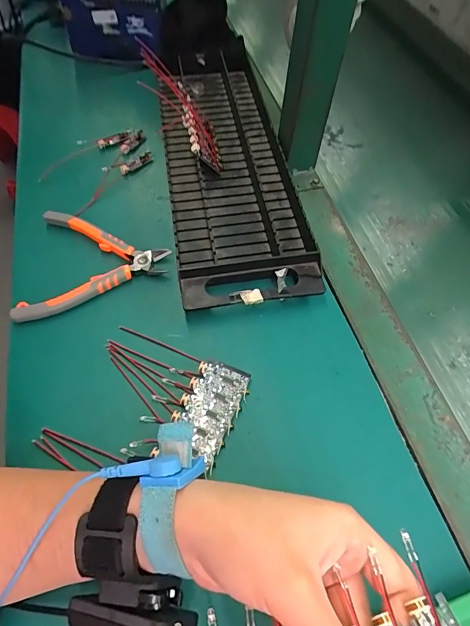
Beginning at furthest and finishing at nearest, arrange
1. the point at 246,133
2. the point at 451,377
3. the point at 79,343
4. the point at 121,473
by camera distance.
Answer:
the point at 246,133
the point at 79,343
the point at 451,377
the point at 121,473

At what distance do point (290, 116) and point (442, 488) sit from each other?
0.38 metres

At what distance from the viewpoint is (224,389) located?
12.77 inches

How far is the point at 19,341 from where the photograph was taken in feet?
1.23

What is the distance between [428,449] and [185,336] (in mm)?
222

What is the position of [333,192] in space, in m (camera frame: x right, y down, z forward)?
(0.116, -0.142, 0.466)

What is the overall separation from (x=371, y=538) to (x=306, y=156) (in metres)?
0.40

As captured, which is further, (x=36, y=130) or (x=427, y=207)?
(x=36, y=130)

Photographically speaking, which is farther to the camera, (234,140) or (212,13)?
(212,13)

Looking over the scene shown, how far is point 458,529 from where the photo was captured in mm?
285

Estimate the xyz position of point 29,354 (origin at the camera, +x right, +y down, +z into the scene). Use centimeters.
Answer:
(-19.8, 4.0, 38.2)

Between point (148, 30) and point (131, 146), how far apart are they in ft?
0.62

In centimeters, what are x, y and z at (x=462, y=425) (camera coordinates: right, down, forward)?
(18.7, 9.3, 32.5)

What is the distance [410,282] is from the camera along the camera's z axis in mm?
408

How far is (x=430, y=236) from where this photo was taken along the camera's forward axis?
1.459 ft

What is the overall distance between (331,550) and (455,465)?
18.0cm

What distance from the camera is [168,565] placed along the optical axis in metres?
0.20

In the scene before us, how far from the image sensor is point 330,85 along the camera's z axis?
38.9 centimetres

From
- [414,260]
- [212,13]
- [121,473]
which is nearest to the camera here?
[121,473]

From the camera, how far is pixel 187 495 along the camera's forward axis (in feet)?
0.64

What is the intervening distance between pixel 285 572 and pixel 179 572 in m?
0.06

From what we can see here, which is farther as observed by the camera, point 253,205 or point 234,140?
point 234,140

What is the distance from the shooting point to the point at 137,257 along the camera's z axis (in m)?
0.40
